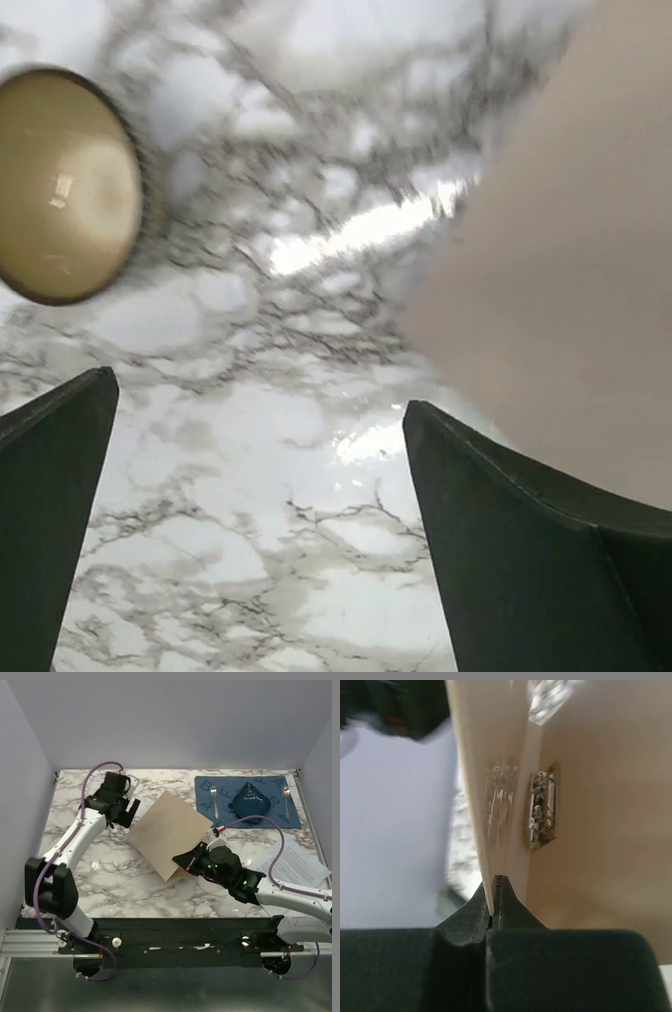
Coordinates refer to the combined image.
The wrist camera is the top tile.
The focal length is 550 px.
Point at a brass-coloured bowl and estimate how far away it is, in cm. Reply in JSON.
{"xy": [53, 185], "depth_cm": 30.8}
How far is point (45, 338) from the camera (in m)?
0.36
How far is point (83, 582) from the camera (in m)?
0.40
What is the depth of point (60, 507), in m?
0.12
